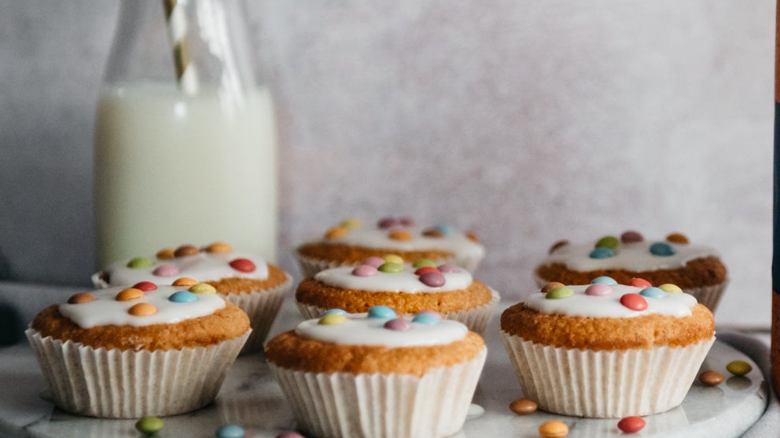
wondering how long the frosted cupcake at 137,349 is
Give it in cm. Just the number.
6.5

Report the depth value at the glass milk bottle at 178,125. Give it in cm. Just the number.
72.9

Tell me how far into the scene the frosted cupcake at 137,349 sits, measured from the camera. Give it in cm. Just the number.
56.4

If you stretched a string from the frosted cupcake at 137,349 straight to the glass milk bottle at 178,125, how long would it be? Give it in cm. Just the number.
18.0

